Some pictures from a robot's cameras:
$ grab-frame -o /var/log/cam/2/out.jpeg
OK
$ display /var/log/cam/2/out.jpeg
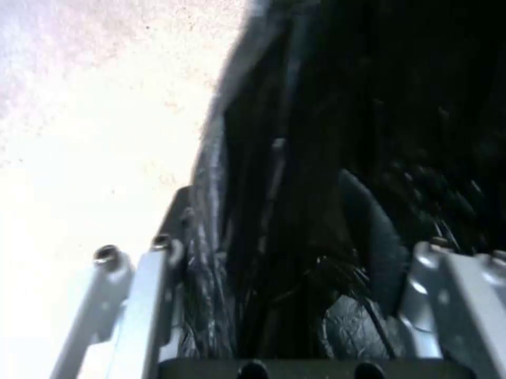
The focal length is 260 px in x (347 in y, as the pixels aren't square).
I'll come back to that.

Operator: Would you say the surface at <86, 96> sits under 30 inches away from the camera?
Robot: yes
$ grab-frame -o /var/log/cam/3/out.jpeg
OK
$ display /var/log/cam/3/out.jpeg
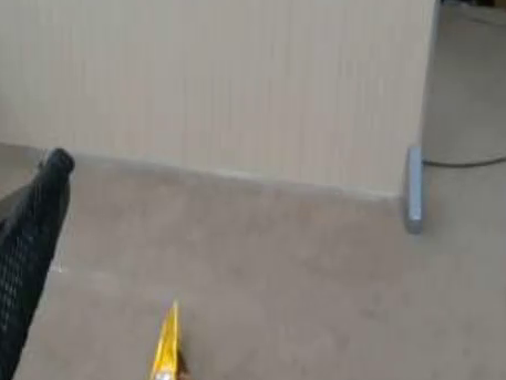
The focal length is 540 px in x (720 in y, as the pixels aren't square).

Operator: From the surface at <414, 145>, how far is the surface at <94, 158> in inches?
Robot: 29.6 inches
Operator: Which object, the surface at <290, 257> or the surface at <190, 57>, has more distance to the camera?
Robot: the surface at <190, 57>
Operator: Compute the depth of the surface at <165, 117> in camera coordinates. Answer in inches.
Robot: 50.2 inches
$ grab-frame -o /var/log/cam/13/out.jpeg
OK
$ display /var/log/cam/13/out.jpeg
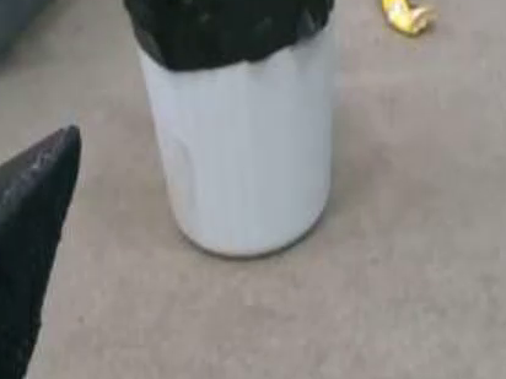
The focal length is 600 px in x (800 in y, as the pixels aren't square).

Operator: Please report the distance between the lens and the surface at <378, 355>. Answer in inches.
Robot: 21.3 inches
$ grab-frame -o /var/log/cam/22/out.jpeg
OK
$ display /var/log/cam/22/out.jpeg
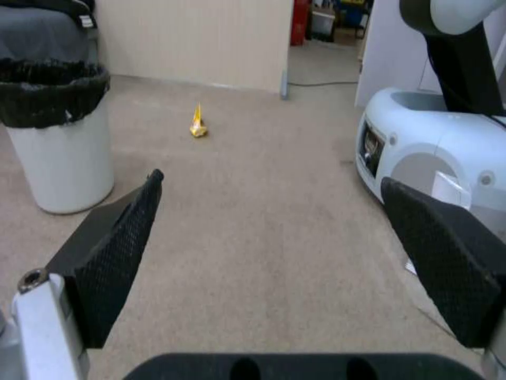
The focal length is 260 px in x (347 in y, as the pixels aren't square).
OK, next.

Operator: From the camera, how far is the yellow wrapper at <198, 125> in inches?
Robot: 43.1 inches
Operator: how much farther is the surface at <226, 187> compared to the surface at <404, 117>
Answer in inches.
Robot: 4.6 inches
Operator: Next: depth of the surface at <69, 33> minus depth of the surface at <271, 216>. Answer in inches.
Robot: 21.8 inches
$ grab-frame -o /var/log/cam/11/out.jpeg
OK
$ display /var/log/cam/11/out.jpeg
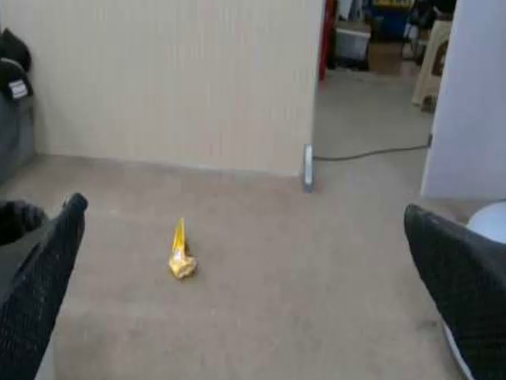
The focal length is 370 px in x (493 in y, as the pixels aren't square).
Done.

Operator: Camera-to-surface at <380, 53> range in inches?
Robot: 207.7 inches
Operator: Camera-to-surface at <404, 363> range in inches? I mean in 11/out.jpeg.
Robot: 31.0 inches
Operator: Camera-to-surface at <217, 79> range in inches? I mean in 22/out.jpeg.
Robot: 63.7 inches
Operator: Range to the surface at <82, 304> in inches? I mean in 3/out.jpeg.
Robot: 35.2 inches
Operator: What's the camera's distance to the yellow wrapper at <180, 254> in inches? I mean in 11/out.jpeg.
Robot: 39.3 inches
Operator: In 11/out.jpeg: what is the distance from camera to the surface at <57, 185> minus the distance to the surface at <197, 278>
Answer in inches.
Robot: 15.0 inches
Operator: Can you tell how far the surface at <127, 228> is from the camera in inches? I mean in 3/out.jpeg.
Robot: 42.7 inches
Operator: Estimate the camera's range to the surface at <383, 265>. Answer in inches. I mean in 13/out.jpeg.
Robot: 24.5 inches
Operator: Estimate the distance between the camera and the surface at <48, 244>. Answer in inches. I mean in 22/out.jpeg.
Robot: 22.5 inches
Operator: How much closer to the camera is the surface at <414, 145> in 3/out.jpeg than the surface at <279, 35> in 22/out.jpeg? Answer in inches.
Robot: 12.0 inches
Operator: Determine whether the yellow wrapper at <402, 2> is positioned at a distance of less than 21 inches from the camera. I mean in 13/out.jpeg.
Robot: no
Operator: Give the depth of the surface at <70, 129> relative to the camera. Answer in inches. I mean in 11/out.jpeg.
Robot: 60.9 inches
